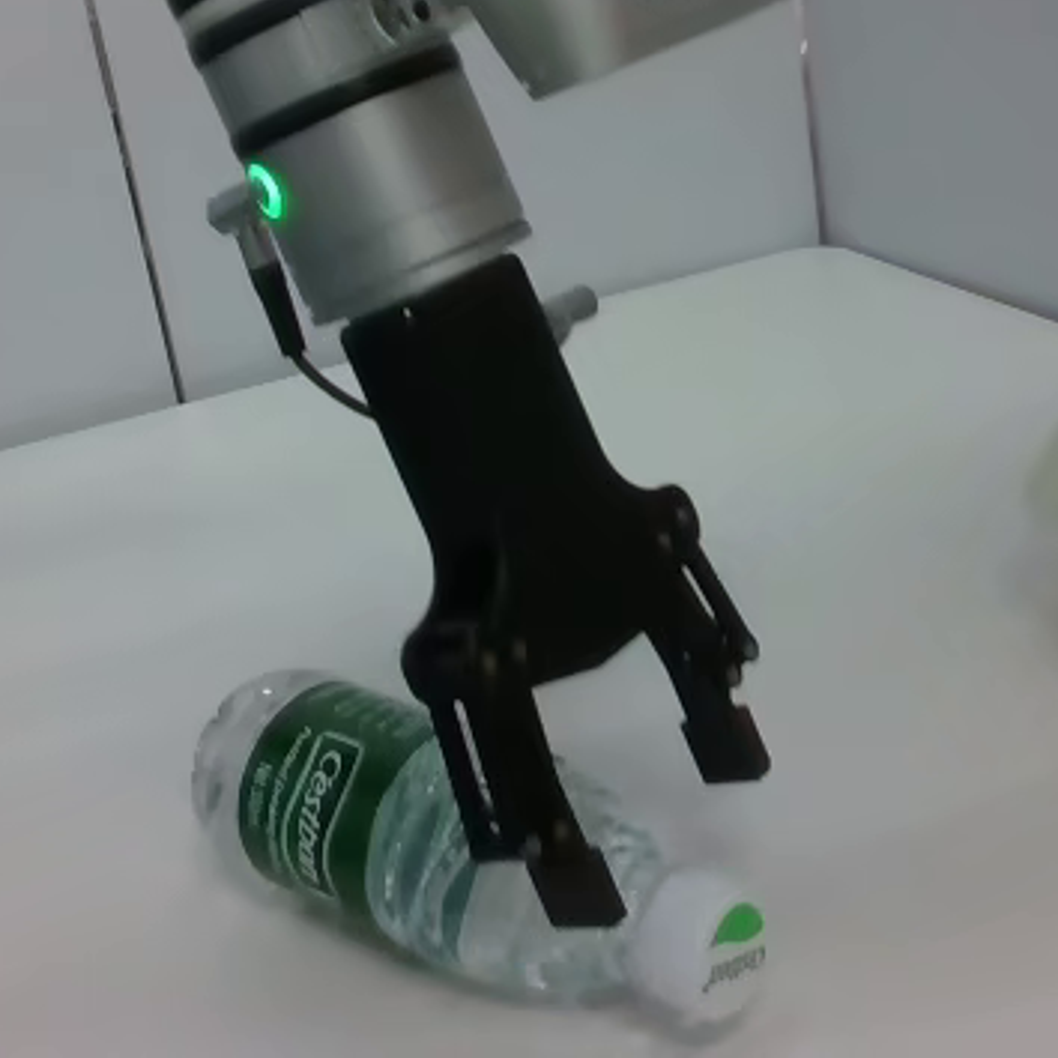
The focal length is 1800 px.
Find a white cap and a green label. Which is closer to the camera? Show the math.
White cap: pixel (694, 954), depth ≈ 41.5 cm
Green label: pixel (330, 757), depth ≈ 48.3 cm
Comparison: 41.5 < 48.3
Closer: white cap
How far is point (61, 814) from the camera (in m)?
0.588
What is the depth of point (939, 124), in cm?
96.7
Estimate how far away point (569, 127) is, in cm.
103.7
